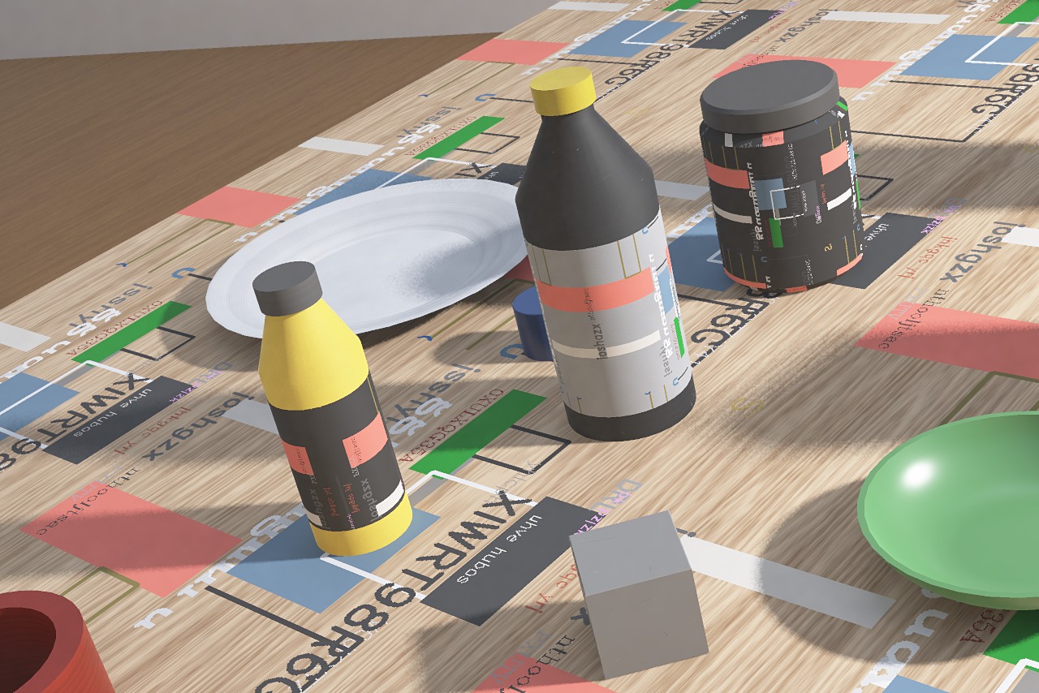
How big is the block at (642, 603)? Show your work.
True span ~ 6.1 cm
Opposite edges: (621, 522), (658, 665)
Span in pixels = sqrt((658 - 621)**2 + (665 - 522)**2) = 148 px
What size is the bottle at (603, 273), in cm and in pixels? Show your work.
True span ~ 19.2 cm
Opposite edges: (558, 69), (640, 438)
Span in pixels = sqrt((640 - 558)**2 + (438 - 69)**2) = 378 px
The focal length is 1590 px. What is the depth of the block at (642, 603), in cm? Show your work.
Distance from the camera = focal length * true span / span in pixels = 1590 * 6.1 / 148 = 65.5 cm
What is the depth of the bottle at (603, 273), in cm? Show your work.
Distance from the camera = focal length * true span / span in pixels = 1590 * 19.2 / 378 = 80.8 cm
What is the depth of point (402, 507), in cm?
78.6
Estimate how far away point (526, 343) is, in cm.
91.3
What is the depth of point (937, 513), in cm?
69.8
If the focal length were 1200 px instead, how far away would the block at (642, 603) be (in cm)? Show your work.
Distance from the camera = focal length * true span / span in pixels = 1200 * 6.1 / 148 = 49.5 cm
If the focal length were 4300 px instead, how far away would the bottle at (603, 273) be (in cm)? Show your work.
Distance from the camera = focal length * true span / span in pixels = 4300 * 19.2 / 378 = 218.4 cm
